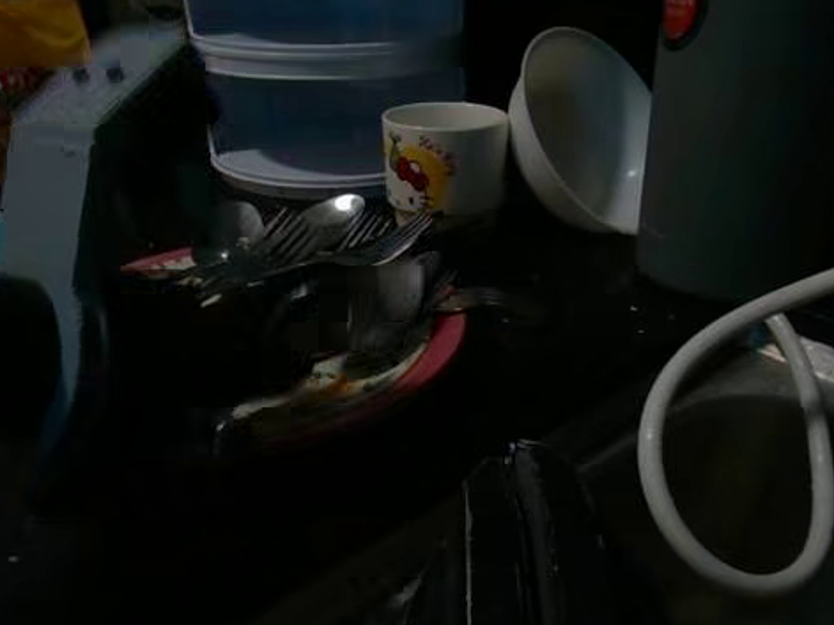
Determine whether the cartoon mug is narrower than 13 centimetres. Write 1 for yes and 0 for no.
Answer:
1
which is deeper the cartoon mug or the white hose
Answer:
the cartoon mug
